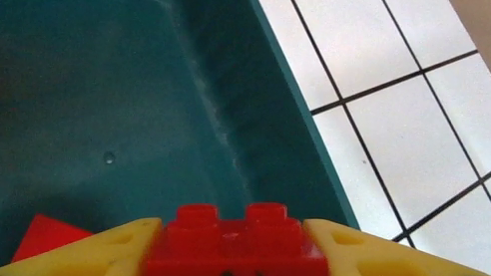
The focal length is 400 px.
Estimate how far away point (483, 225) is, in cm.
30.1
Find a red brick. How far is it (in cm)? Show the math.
Position in the image: (230, 257)
Opposite edges: (142, 267), (326, 267)
Size in pixels = 326 - 142 = 184 px
Actual size ≈ 3.2 cm
Depth = focal length · actual size / size in pixels = 400 · 3.2 / 184 = 7.0 cm
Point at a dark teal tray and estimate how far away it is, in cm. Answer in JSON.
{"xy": [58, 71], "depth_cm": 21.0}
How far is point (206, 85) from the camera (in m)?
0.240
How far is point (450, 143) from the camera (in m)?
0.319
